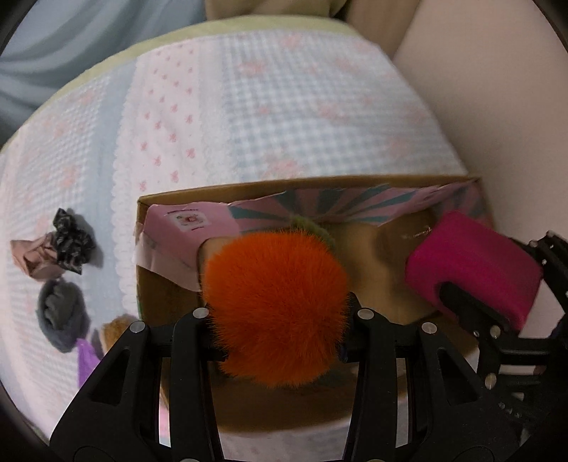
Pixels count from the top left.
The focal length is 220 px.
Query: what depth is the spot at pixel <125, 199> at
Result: Close to 22.8 cm.
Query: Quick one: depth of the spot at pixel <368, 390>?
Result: The camera is 4.1 cm from the spot at pixel <368, 390>.
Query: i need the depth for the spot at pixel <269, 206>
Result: That's 15.9 cm.
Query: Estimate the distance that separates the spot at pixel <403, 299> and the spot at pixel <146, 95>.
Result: Approximately 47.8 cm.
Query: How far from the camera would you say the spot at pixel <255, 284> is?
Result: About 6.8 cm from the camera.
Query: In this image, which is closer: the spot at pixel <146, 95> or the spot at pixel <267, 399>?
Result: The spot at pixel <267, 399> is closer to the camera.
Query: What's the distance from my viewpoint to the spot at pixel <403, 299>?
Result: Its depth is about 21.7 cm.
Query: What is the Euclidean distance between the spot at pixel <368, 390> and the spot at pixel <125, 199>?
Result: It comes to 30.1 cm.
